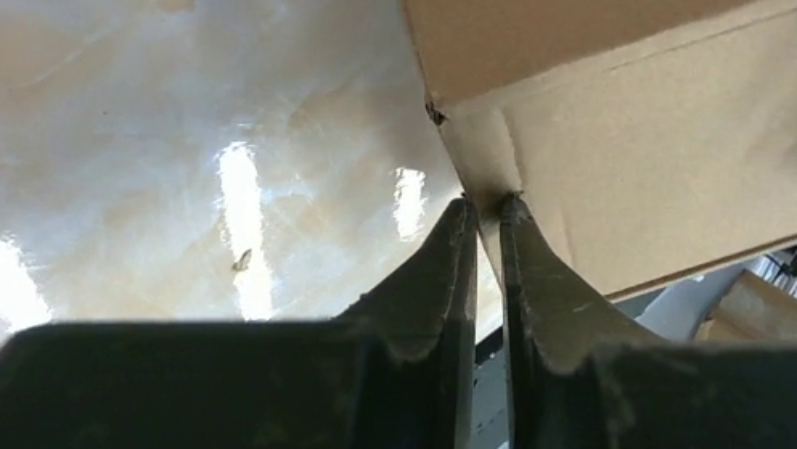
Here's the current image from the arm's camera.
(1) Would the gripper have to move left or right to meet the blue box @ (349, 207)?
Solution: not in view
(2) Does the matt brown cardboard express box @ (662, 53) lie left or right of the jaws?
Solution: right
